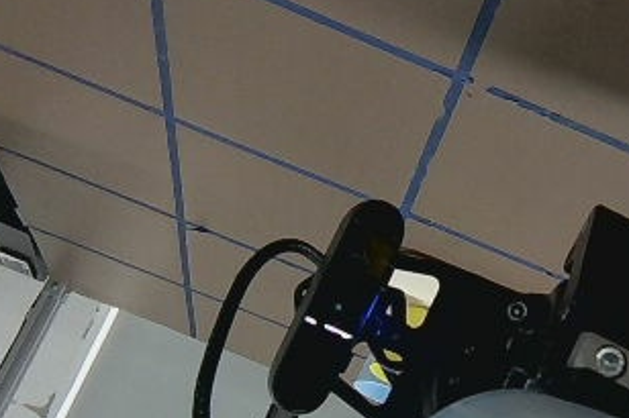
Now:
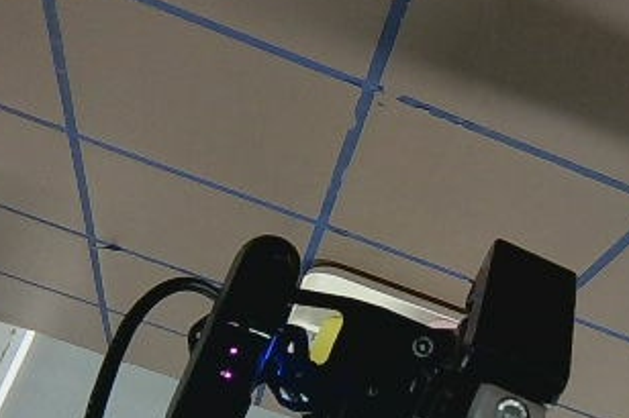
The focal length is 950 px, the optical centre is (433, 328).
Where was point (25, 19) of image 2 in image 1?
[131, 5]
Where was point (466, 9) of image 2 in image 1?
[560, 2]
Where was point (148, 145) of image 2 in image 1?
[240, 130]
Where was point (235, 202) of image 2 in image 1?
[321, 188]
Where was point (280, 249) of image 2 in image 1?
moved
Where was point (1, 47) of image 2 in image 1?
[107, 33]
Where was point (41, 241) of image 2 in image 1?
[133, 221]
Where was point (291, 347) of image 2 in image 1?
moved
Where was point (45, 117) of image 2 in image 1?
[145, 100]
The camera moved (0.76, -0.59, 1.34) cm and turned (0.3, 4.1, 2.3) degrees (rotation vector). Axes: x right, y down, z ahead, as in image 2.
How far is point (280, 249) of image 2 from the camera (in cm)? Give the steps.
Match in image 1: it moved, so can't triangulate
Depth by eye: about 34.8 cm
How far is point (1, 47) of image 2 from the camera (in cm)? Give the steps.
Match in image 1: (107, 33)
Lens distortion: small
With the camera's turn undone = (107, 33) rotated by (-0.3, -4.1, -2.3) degrees = (18, 45)
Shift in x = 18 - 1 = 17 px
Pixels from centre = 18 - 433 = -415 px
Depth = (focal length * move right - pixels from centre * move ahead) / shift = (950 * 0.76 - (-415) * 1.34) / 17 = (722 - (-556.1)) / 17 = 1278.1 / 17 = 75.2 cm
